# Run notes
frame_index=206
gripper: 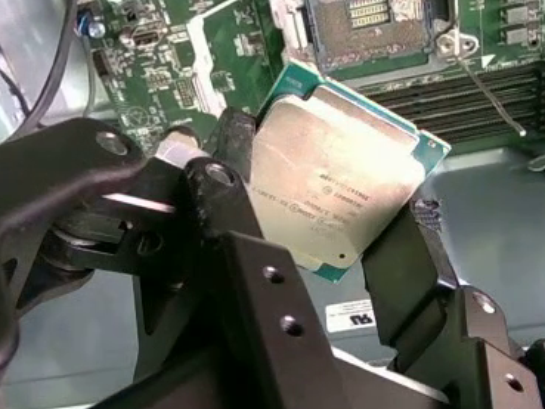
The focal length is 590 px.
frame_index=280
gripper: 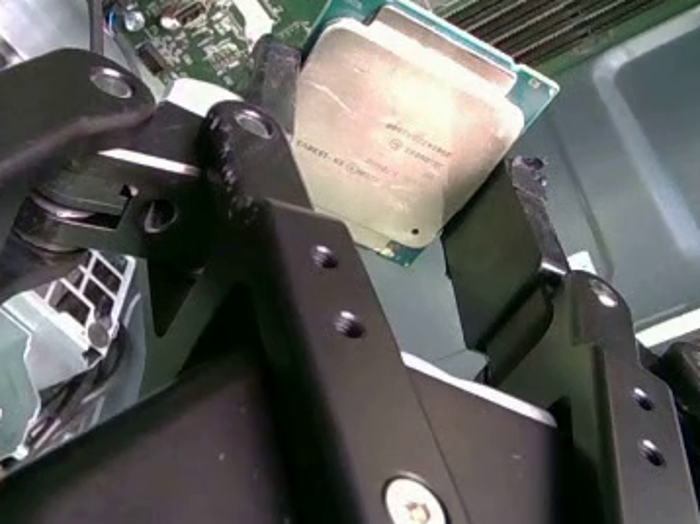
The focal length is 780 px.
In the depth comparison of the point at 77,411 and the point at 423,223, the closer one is the point at 423,223.
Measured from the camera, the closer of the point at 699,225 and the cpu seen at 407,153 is the cpu seen at 407,153.
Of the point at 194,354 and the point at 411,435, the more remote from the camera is the point at 194,354.
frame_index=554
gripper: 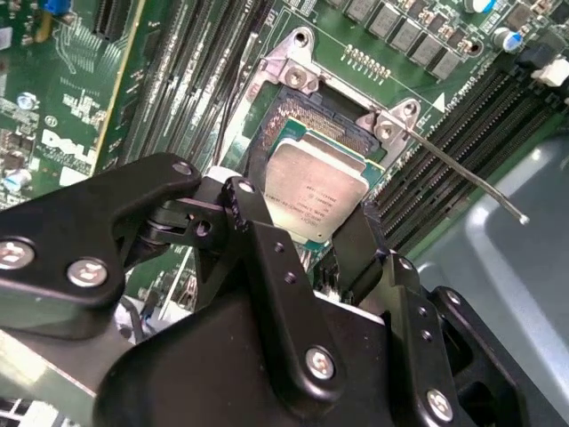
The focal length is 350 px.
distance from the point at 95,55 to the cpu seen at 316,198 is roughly 0.109 meters
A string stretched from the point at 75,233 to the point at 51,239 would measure 0.004 meters.
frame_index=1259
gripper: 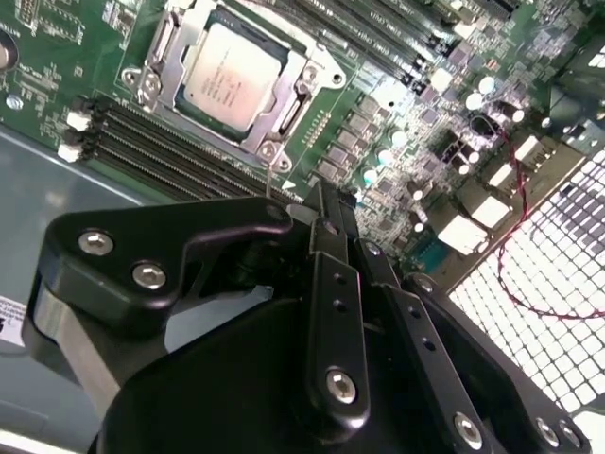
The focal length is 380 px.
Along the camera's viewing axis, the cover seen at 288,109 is 0.198 meters out.
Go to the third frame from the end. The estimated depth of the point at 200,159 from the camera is 0.110 meters.
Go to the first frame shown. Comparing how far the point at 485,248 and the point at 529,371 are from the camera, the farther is the point at 485,248.
